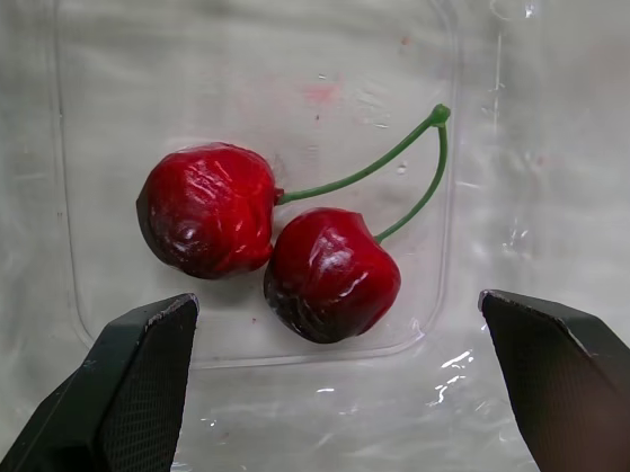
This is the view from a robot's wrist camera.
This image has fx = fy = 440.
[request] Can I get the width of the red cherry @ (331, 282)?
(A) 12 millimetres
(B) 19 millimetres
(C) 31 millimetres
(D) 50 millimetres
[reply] (C)
